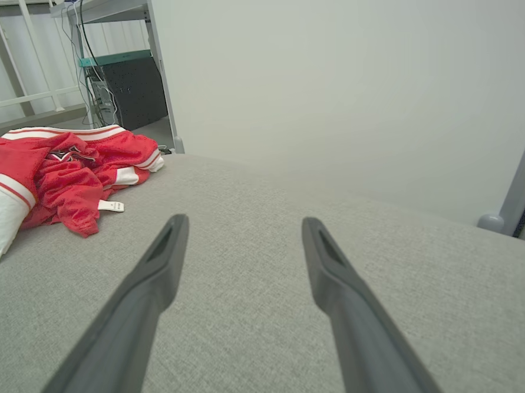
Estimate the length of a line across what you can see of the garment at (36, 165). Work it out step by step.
Physical span ≈ 12.8 cm
Edge pixels: (24, 128), (54, 222)
Span in pixels = √((54 - 24)² + (222 - 128)²) = 99 px
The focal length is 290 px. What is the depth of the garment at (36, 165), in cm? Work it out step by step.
Distance = focal length × physical span / span in pixels = 290 × 12.8 / 99 = 37.5 cm
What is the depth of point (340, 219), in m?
0.334
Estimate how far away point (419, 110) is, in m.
0.540
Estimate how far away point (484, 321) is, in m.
0.201
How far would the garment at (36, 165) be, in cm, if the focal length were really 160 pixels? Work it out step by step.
Distance = focal length × physical span / span in pixels = 160 × 12.8 / 99 = 20.7 cm
